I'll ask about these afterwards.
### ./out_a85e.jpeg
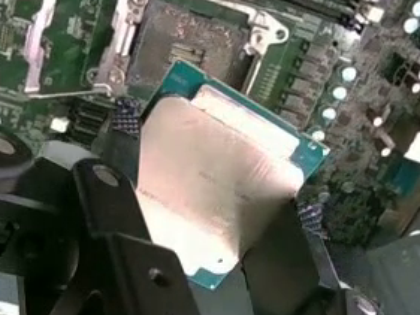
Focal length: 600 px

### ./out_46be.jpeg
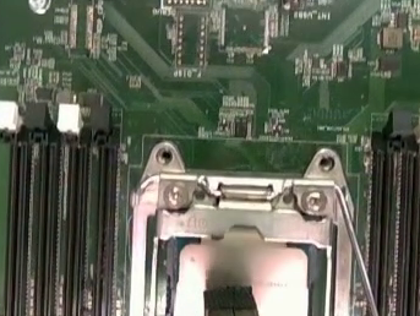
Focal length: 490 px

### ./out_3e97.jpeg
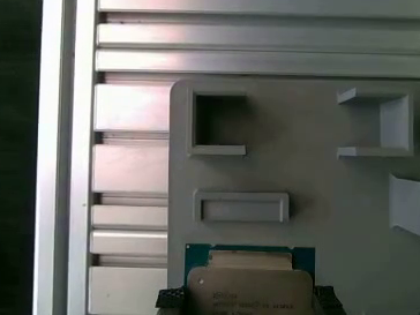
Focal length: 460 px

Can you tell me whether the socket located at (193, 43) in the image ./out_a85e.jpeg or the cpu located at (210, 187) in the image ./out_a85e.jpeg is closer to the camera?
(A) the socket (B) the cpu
B
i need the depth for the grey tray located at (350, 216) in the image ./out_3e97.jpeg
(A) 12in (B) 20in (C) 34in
A
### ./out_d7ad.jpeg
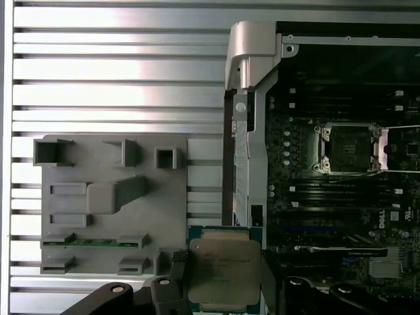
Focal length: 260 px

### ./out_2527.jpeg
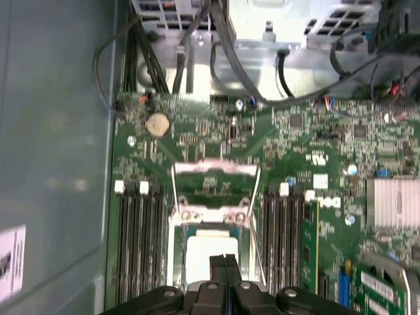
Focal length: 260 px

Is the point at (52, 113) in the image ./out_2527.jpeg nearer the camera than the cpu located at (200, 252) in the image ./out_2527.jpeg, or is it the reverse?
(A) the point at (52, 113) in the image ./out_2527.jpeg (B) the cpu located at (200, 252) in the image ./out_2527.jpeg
A
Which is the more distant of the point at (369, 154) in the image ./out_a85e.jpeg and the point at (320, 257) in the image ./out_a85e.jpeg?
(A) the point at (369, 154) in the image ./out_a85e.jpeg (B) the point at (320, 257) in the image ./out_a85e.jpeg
A
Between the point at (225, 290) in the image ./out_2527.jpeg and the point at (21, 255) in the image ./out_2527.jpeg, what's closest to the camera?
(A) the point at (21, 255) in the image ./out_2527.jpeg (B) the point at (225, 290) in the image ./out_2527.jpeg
B
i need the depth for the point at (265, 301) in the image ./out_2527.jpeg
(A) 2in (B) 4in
B
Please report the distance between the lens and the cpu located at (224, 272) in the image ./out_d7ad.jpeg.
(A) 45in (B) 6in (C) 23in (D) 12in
B
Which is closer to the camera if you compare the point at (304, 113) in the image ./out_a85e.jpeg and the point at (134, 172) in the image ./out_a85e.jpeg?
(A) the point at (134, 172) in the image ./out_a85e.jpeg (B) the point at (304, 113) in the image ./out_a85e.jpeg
A
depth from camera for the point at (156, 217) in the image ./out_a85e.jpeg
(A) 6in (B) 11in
A
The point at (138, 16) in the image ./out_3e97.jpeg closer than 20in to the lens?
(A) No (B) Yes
B
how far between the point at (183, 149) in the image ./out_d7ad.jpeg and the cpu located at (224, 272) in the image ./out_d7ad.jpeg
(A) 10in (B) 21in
A
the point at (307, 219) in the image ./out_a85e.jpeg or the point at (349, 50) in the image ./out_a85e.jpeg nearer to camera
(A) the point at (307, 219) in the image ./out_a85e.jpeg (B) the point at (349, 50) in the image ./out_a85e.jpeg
A
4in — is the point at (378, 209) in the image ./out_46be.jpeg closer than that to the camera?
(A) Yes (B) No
B
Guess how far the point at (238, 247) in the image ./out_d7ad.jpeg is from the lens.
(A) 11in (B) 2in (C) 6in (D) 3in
C
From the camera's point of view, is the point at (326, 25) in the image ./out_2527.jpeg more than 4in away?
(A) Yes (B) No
A
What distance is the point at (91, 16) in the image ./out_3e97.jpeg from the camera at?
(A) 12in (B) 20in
A
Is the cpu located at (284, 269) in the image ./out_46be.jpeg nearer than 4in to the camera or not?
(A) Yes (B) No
B
